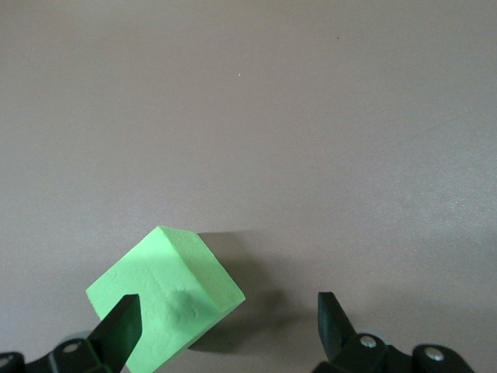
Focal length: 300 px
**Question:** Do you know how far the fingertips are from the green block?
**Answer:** 2.3 cm

